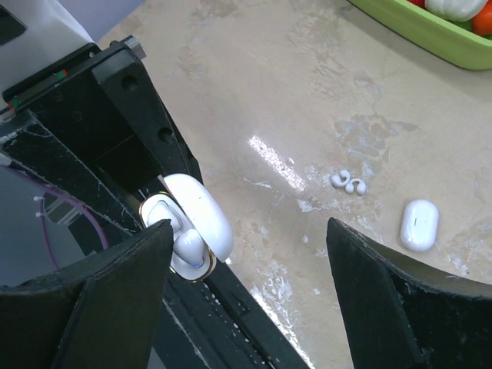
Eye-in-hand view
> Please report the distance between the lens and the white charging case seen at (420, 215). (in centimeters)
37.7 centimeters
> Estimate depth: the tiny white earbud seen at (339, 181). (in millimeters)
425 millimeters
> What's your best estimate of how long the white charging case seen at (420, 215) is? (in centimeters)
6.6 centimeters
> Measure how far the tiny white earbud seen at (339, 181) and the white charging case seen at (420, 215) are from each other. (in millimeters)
111 millimeters
